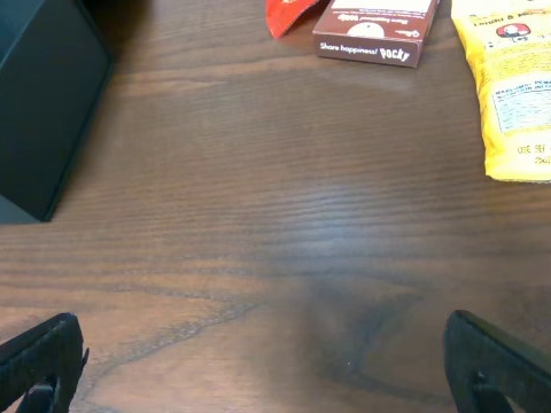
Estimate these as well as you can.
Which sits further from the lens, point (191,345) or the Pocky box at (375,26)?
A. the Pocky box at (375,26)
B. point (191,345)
A
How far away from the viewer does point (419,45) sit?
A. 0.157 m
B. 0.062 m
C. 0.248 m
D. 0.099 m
C
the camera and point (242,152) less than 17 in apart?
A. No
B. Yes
B
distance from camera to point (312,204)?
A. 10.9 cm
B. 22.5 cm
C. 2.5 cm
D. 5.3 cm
B
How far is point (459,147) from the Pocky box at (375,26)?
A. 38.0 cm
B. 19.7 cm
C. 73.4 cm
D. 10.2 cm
D
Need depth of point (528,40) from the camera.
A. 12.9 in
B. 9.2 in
B
